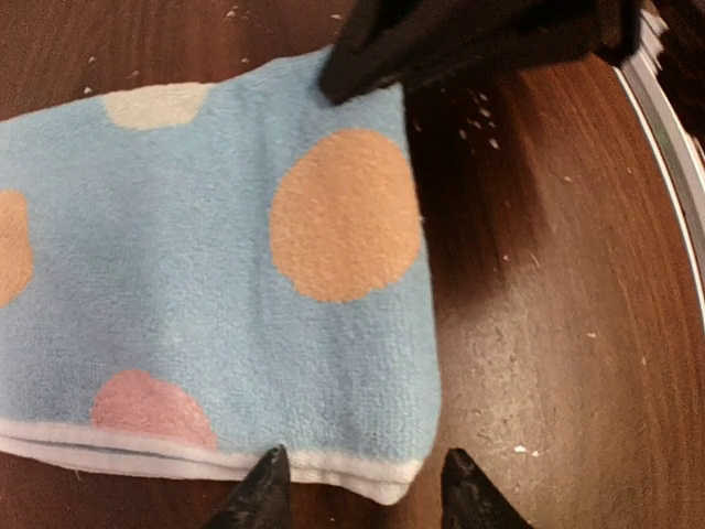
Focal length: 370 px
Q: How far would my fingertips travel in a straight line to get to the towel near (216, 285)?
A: 2.6 in
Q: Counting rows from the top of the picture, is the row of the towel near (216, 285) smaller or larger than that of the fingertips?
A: smaller
